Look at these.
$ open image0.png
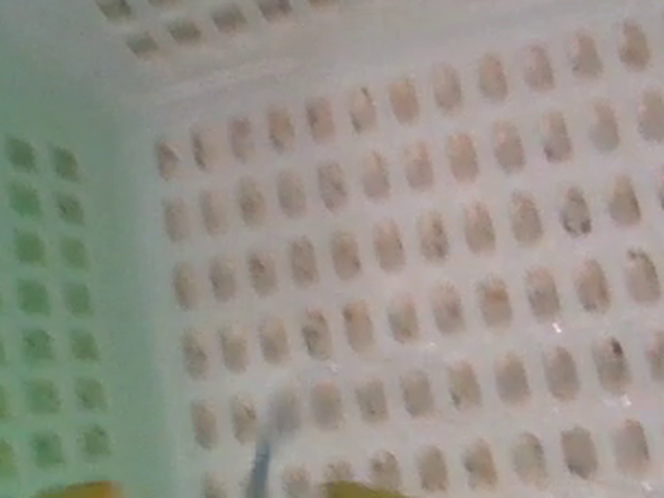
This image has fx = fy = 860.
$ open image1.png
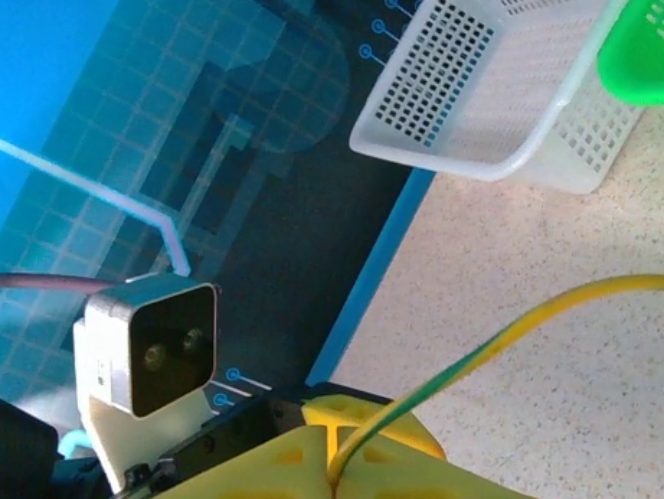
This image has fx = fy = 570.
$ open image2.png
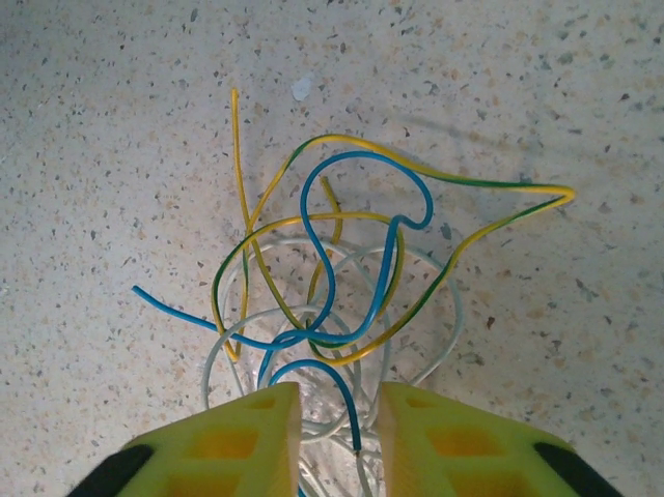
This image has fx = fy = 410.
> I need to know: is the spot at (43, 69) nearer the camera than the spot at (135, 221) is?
No
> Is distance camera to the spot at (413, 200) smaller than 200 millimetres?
Yes
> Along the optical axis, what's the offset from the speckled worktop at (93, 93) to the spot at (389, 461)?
-112 millimetres
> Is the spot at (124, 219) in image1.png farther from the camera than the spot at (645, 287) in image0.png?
Yes
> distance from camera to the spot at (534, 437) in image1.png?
401 millimetres
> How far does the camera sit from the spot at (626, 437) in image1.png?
344 millimetres
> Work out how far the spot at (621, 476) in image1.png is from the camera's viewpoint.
336 millimetres
